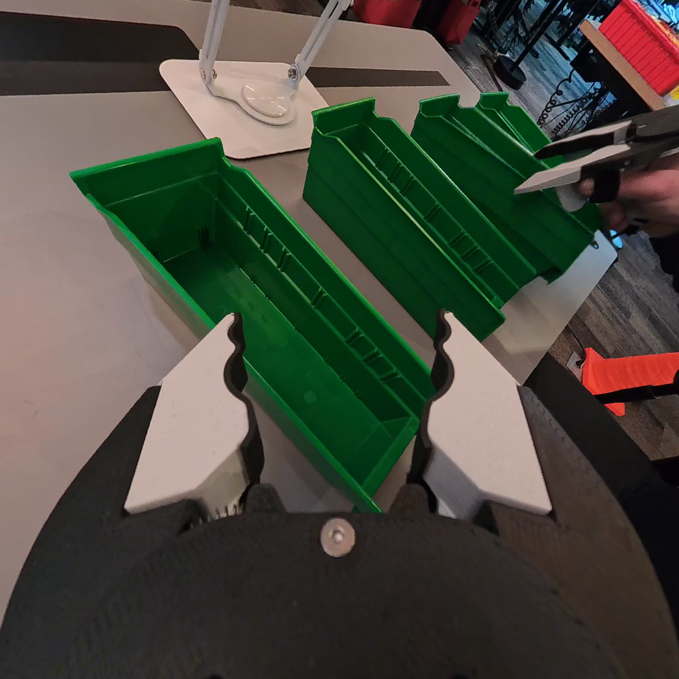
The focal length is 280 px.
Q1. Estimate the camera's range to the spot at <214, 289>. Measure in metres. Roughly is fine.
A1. 0.28

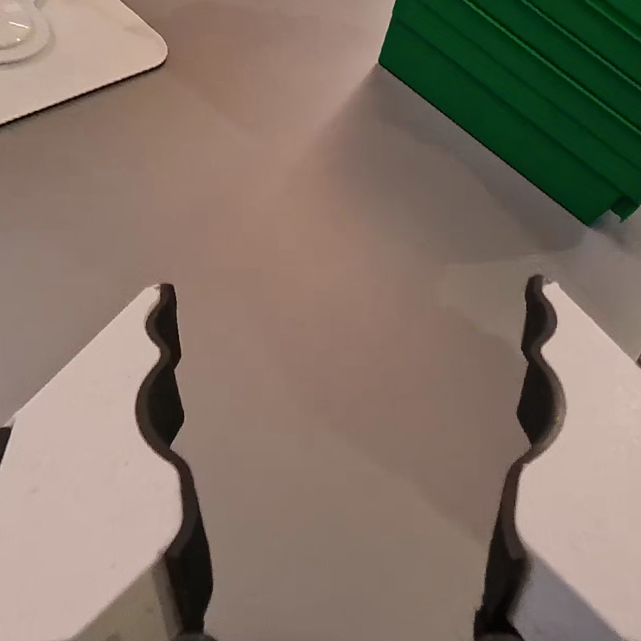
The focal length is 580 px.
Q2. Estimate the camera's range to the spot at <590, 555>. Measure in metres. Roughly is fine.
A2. 0.07

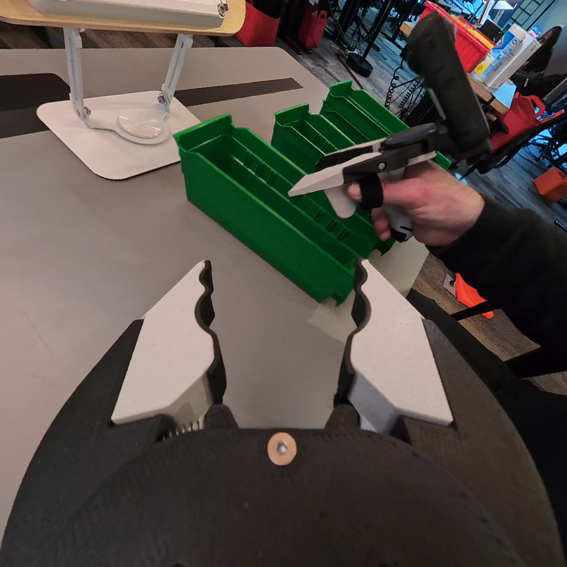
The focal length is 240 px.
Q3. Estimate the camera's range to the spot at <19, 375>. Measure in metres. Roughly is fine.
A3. 0.22

